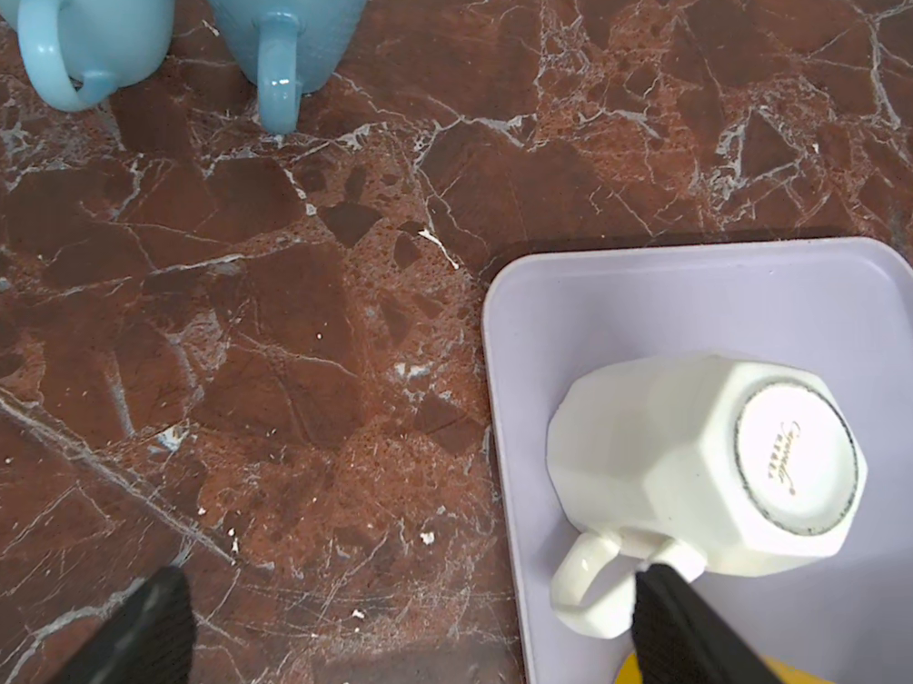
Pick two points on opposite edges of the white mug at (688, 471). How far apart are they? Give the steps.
Real size ≈ 12.0 cm
Endpoints: (568, 518), (841, 414)
Size in the image = √((841 - 568)² + (518 - 414)²) = 292 px
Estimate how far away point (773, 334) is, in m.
0.342
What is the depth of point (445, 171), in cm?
33.8
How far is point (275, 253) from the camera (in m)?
0.307
